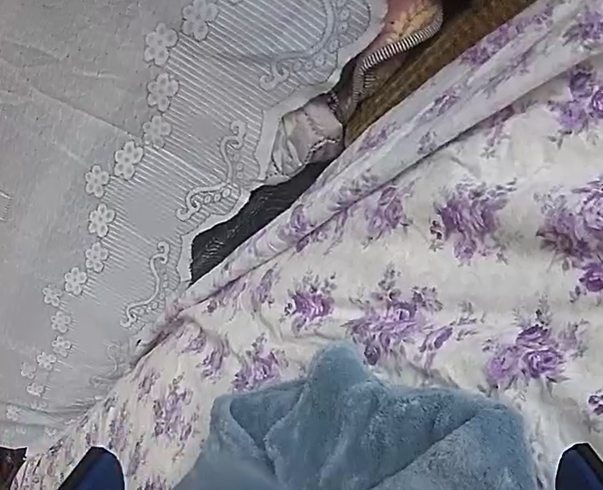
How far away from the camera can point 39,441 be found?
3.502ft

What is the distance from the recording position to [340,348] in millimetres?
329

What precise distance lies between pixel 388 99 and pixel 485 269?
0.966ft

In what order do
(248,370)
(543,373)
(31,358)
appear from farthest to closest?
(31,358)
(248,370)
(543,373)

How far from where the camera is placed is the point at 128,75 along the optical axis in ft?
1.929

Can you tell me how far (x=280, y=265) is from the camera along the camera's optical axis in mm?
480

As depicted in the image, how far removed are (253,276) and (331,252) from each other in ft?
0.432

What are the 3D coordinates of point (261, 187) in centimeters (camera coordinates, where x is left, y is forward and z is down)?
(5.0, 66.1, -7.1)

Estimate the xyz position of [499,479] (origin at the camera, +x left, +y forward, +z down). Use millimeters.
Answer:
(-76, 184, 89)

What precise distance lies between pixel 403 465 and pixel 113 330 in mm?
683

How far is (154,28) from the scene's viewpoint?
21.38 inches

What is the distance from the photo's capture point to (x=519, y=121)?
0.970 ft

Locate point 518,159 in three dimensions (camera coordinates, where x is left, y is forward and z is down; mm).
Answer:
(-122, 287, -50)

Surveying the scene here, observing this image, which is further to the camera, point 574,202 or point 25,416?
point 25,416

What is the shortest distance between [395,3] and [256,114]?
0.636 ft

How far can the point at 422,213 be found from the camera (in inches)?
13.26

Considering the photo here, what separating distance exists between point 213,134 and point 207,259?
19.0cm

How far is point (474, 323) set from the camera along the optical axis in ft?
0.921

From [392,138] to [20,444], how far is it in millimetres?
1163

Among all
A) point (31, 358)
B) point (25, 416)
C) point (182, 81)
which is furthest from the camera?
point (25, 416)

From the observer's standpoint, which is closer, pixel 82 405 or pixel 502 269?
pixel 502 269

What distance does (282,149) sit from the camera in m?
0.615

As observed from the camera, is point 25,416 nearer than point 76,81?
No
